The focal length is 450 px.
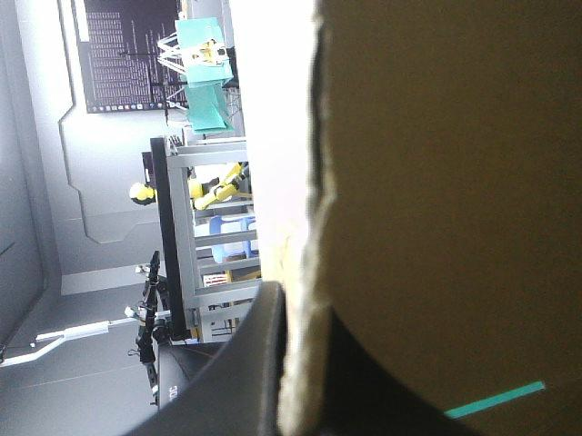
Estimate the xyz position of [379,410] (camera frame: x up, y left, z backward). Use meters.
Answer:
(-0.030, -0.013, -0.064)

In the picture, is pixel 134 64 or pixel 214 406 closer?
pixel 214 406

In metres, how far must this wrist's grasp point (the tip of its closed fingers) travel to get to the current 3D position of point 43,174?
4.938

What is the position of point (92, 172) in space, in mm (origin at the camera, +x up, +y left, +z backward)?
(235, 1940, -4504)

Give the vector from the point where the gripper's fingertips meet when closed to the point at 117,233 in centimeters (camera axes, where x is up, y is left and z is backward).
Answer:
(-36.5, 175.7, -456.2)

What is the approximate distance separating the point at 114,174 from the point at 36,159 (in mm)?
710

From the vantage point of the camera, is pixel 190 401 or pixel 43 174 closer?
pixel 190 401

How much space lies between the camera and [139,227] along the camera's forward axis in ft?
15.461

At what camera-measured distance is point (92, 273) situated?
4720mm

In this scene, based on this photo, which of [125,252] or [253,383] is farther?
[125,252]

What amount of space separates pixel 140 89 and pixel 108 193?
1101 mm

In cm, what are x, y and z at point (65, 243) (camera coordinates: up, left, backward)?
(-49.3, 226.4, -462.1)

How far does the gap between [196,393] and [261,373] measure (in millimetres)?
11

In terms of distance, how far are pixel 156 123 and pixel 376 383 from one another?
15.418ft

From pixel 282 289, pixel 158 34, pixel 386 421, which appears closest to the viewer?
pixel 386 421

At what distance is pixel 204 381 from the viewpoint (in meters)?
0.073

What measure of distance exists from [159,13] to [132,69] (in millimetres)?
595

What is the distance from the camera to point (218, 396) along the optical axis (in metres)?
0.068

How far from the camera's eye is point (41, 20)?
4162 millimetres

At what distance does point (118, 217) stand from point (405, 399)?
4.907m

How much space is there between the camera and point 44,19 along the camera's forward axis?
416.5 centimetres

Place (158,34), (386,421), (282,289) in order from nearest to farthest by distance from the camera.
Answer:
1. (386,421)
2. (282,289)
3. (158,34)

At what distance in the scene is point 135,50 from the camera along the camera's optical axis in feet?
14.313

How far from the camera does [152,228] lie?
4734mm

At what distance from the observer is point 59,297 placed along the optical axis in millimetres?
4668

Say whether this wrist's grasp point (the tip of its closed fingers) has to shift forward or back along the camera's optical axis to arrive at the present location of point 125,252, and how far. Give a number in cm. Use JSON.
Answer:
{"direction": "forward", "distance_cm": 463.6}
